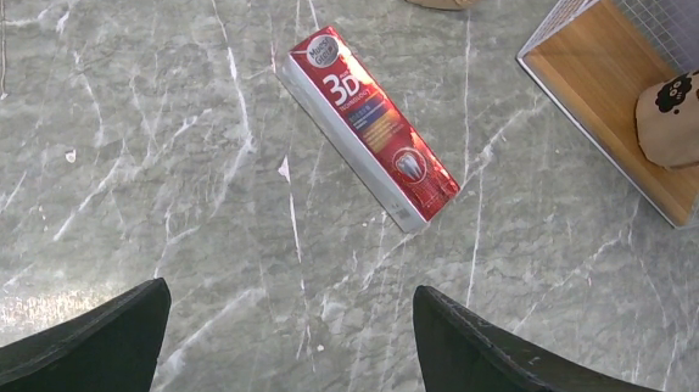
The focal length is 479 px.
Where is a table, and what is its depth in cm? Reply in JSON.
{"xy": [291, 293], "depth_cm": 41.3}
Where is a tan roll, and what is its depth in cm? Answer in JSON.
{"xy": [673, 119], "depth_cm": 54.1}
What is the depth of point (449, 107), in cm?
51.1
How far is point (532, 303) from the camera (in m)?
0.497
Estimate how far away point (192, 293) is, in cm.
38.6
